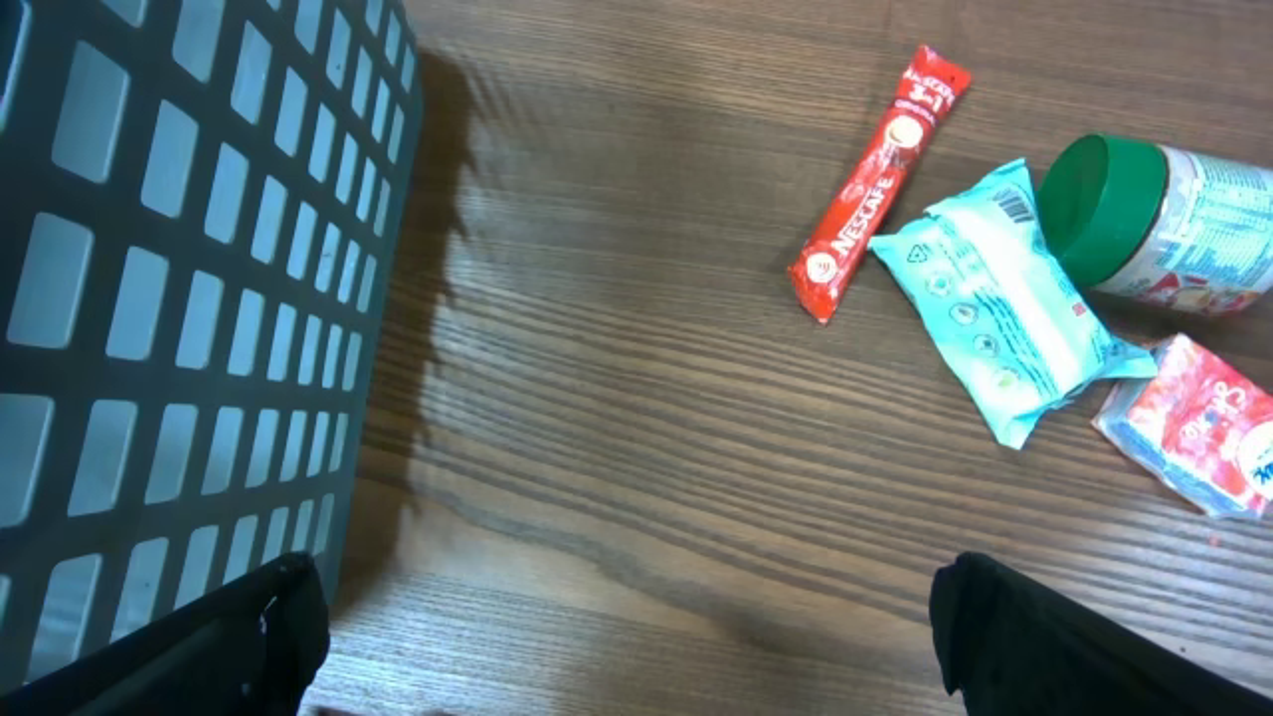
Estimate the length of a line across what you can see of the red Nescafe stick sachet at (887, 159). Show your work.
Actual span ≈ 15.0 cm
Opposite edges: (803, 302), (947, 61)
Span in pixels = √((947 - 803)² + (302 - 61)²) = 281 px
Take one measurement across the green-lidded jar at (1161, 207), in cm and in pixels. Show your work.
Actual span ≈ 6.4 cm
Opposite edges: (1141, 299), (1175, 149)
Span in pixels = √((1175 - 1141)² + (299 - 149)²) = 154 px
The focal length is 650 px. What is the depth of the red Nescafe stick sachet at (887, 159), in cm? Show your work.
Depth = focal length × actual span / span in pixels = 650 × 15.0 / 281 = 34.7 cm
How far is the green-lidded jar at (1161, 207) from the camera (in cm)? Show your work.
Depth = focal length × actual span / span in pixels = 650 × 6.4 / 154 = 27.0 cm
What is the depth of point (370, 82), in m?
0.267
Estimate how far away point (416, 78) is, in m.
0.324
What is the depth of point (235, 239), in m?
0.185
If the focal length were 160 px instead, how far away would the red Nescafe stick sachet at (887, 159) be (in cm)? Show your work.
Depth = focal length × actual span / span in pixels = 160 × 15.0 / 281 = 8.5 cm
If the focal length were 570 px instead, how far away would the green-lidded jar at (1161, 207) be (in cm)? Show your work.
Depth = focal length × actual span / span in pixels = 570 × 6.4 / 154 = 23.7 cm
